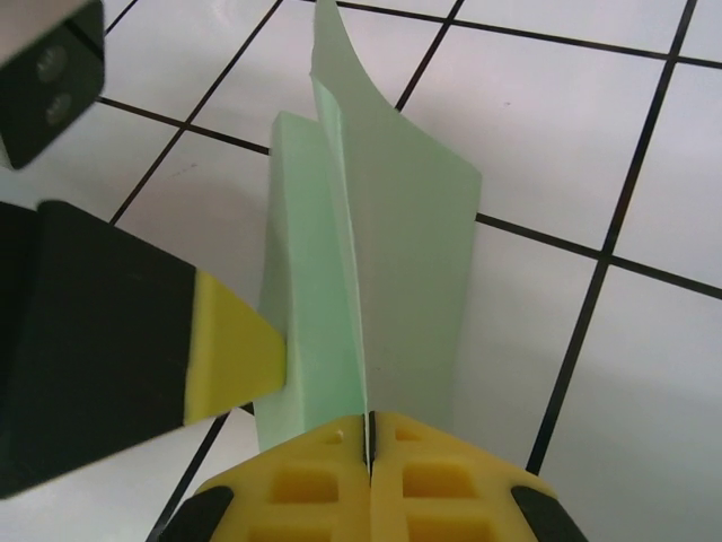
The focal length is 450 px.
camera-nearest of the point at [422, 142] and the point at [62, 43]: The point at [62, 43]
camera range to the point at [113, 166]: 9 inches
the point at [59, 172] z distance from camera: 9 inches
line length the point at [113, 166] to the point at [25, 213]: 6 inches
